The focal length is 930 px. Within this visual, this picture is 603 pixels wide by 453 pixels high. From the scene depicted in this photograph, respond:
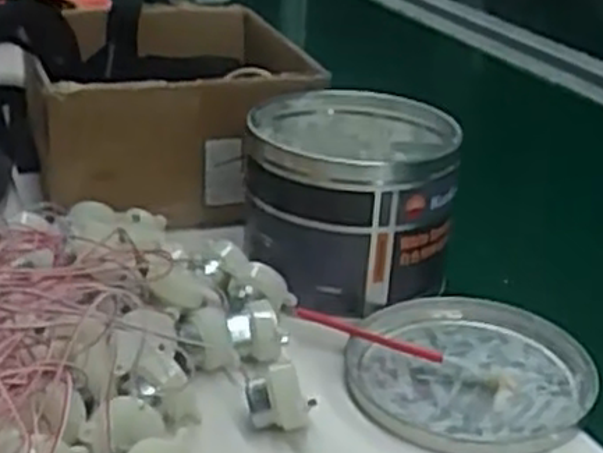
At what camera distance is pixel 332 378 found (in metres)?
0.492

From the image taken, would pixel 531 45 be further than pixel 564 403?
Yes

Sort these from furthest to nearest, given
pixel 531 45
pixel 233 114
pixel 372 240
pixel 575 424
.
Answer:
1. pixel 531 45
2. pixel 233 114
3. pixel 372 240
4. pixel 575 424

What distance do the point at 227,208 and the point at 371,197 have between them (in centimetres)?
15.9

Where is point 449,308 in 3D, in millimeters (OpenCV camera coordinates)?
(87, 49, 550)

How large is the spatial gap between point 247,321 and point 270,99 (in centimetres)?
15.8

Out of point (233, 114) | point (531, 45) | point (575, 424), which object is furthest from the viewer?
point (531, 45)

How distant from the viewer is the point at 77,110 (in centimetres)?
59.2

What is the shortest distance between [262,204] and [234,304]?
6.1 cm

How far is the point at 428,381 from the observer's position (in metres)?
0.493

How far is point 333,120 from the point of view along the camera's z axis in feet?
2.027

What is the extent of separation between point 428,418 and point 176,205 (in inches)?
9.72

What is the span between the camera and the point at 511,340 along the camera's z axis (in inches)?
20.77

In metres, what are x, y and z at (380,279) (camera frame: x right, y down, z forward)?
(0.045, 0.030, 0.533)

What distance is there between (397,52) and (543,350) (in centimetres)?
91.7

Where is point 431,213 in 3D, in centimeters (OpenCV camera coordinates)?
(7.3, -0.7, 52.7)

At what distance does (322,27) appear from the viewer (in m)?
1.501

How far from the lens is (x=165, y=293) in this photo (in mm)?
484

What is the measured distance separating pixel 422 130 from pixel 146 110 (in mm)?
177

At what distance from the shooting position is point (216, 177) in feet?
2.067

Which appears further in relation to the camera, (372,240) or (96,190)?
(96,190)

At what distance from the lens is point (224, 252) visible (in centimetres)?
54.2

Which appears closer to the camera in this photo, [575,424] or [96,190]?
[575,424]
